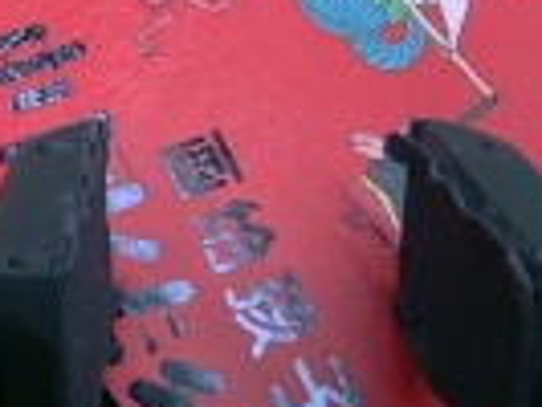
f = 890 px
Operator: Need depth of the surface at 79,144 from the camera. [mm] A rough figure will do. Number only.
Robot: 87
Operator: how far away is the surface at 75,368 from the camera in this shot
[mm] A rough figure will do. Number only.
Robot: 73
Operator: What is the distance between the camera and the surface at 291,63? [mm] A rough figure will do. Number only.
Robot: 129
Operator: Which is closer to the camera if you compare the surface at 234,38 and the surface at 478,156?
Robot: surface at 478,156
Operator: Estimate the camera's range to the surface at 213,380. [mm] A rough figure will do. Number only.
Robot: 106
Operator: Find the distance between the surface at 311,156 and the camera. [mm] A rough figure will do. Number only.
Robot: 122
